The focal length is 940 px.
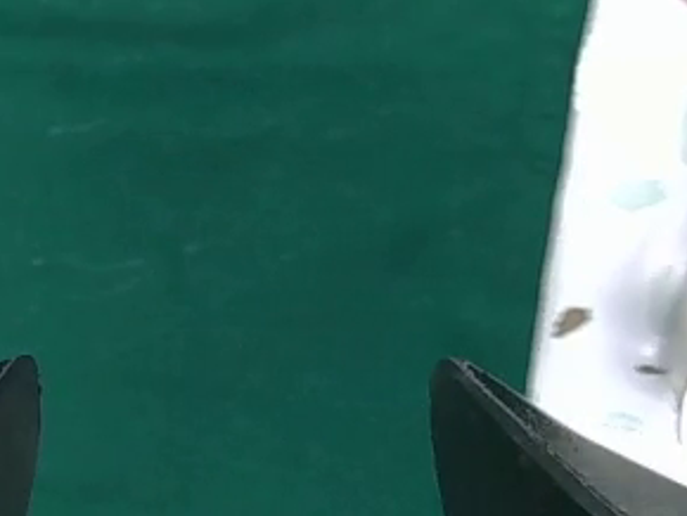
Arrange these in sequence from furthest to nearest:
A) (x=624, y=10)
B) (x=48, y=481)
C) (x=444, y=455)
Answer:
(x=48, y=481), (x=624, y=10), (x=444, y=455)

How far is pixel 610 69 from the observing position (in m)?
0.233

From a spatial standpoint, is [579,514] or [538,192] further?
[538,192]

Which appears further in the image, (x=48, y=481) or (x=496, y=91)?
(x=48, y=481)

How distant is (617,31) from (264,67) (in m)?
0.086

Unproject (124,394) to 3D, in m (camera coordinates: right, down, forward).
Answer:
(-0.060, 0.037, 0.251)

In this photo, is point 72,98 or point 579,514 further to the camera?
point 72,98

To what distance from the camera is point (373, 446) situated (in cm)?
24.9

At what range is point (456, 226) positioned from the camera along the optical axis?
0.239 meters

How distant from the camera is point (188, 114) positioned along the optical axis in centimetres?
23.8

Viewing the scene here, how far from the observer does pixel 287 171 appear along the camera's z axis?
9.42 inches

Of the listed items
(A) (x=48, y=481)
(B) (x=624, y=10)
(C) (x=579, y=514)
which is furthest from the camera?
(A) (x=48, y=481)

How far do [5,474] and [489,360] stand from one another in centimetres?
14.7

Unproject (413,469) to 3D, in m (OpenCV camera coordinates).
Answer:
(0.018, 0.056, 0.250)

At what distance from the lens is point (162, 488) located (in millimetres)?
255

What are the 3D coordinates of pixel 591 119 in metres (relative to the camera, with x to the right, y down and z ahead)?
(0.059, -0.034, 0.235)

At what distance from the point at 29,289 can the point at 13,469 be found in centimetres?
12.8

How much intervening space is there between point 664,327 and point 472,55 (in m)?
0.083

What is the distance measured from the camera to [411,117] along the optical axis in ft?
0.773

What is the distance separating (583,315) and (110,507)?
13.8 cm

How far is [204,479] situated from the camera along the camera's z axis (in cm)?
25.4

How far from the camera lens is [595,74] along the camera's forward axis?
23.3 centimetres

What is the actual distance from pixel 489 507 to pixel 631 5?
154 millimetres
